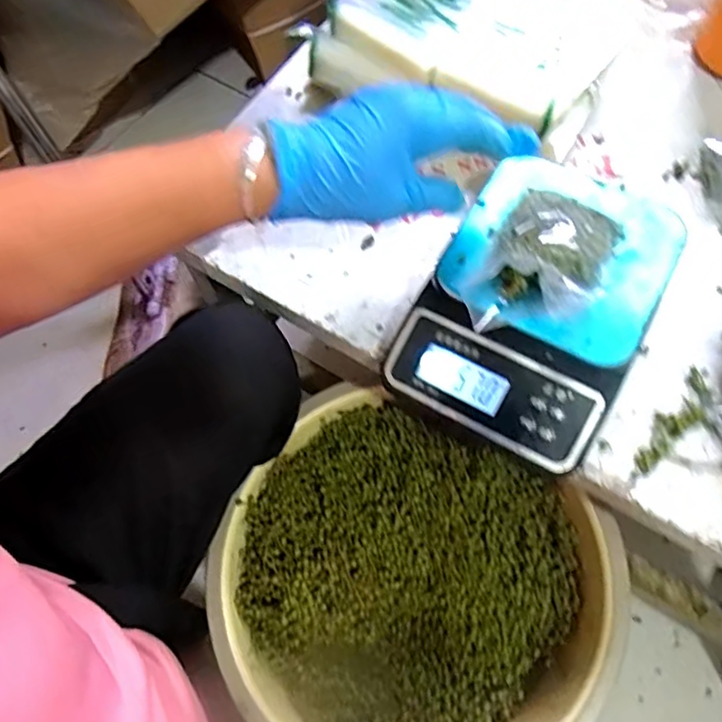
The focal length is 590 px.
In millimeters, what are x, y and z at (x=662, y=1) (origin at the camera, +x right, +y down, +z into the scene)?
(299, -357, 586)

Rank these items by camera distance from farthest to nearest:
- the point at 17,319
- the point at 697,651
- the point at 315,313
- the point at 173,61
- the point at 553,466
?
the point at 173,61, the point at 697,651, the point at 315,313, the point at 553,466, the point at 17,319

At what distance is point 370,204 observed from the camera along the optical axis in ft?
1.125

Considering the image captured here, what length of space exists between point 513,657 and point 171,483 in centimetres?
31.3

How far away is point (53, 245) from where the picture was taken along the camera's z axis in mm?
315

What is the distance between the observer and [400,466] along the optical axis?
0.518 m

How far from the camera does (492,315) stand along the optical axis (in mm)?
396

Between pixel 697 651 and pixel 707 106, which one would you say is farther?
pixel 697 651

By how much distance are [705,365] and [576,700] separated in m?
0.269

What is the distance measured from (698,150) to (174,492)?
520mm

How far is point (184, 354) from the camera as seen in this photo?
17.73 inches

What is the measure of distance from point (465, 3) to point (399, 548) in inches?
19.55

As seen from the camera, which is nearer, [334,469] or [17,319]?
[17,319]

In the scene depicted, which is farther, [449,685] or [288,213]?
[449,685]

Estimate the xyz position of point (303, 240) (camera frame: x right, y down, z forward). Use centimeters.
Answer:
(-4.8, -10.0, 49.0)

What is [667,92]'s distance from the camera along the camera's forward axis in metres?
0.548

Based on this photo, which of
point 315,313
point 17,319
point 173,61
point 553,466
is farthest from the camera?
point 173,61

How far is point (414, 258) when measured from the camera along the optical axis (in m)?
0.478

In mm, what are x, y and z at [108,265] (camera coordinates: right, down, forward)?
(-143, -54, 335)

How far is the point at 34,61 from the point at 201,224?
0.849 meters

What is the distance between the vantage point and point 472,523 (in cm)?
49.0

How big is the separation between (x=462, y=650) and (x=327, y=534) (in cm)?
15.1

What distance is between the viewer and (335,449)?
536mm
